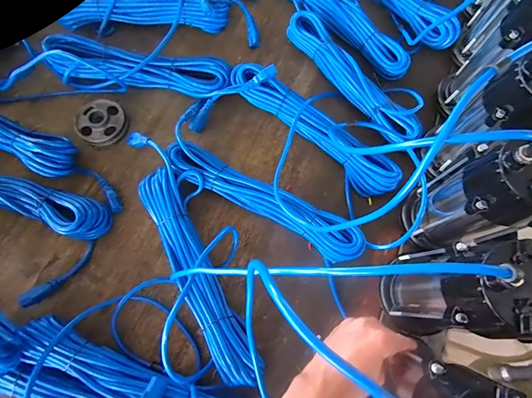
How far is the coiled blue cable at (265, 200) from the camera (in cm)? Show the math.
Edges: (172, 144), (361, 255)
Physical size ≈ 36.0 cm
Size in pixels = sqrt((361 - 172)^2 + (255 - 144)^2) = 219 px
Focal length ≈ 310 px
Distance from the camera = focal length * physical size / size in pixels = 310 * 36.0 / 219 = 51.0 cm
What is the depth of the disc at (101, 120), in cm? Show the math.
Edges: (74, 123), (128, 123)
Physical size ≈ 9.9 cm
Size in pixels = 128 - 74 = 54 px
Distance from the camera = focal length * physical size / size in pixels = 310 * 9.9 / 54 = 56.8 cm
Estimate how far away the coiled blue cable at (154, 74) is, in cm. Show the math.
Edges: (41, 45), (230, 71)
Physical size ≈ 36.3 cm
Size in pixels = sqrt((230 - 41)^2 + (71 - 45)^2) = 191 px
Distance from the camera = focal length * physical size / size in pixels = 310 * 36.3 / 191 = 58.9 cm
